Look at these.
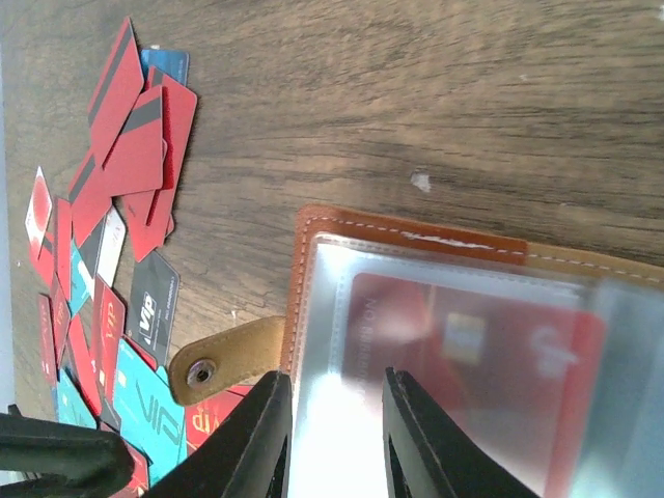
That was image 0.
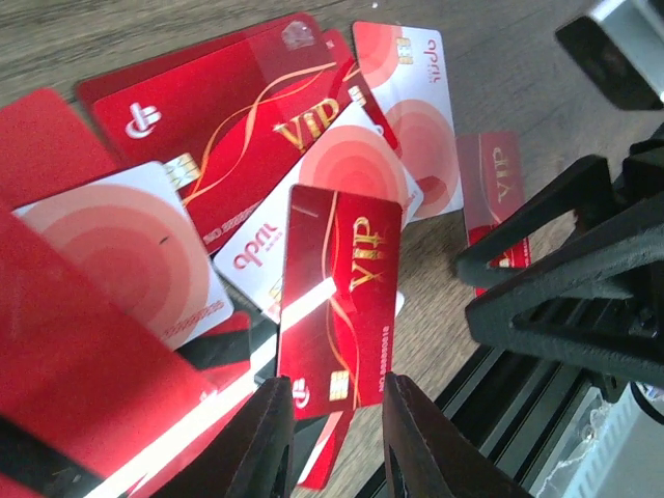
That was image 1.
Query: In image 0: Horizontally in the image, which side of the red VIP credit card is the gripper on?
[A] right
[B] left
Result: B
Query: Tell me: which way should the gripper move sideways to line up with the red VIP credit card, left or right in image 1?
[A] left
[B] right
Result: A
